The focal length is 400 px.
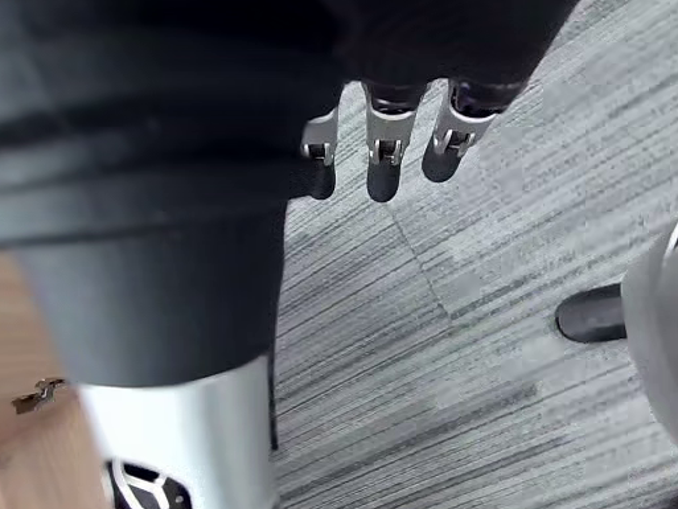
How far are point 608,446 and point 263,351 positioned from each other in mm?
575

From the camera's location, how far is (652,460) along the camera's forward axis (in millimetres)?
456

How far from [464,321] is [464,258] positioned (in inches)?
3.46

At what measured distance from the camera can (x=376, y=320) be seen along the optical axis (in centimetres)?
59.1

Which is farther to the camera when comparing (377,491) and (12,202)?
(377,491)

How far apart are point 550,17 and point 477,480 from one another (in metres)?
0.573

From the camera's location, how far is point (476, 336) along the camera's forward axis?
540 millimetres

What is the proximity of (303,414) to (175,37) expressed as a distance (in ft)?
2.072

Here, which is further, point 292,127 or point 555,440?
point 555,440

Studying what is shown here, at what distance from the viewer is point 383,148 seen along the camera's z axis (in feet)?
0.590

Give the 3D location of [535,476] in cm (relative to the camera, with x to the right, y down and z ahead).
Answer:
(25.0, 28.2, 49.1)

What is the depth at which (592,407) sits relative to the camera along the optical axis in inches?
19.06

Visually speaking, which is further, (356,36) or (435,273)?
(435,273)

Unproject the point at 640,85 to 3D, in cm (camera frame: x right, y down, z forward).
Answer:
(36.9, -20.6, 52.0)

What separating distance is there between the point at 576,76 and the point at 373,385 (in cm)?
49.5

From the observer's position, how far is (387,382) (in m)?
0.571

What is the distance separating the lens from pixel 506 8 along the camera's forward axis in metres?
0.069

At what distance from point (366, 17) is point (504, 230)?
0.534 metres

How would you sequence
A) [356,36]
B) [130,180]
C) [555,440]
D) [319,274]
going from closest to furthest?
1. [130,180]
2. [356,36]
3. [555,440]
4. [319,274]

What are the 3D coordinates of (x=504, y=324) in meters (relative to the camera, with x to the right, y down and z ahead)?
(0.219, 0.094, 0.532)

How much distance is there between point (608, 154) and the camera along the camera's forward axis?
1.707ft

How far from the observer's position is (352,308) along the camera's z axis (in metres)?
0.607

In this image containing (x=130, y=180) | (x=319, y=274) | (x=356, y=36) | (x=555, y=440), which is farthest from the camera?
(x=319, y=274)
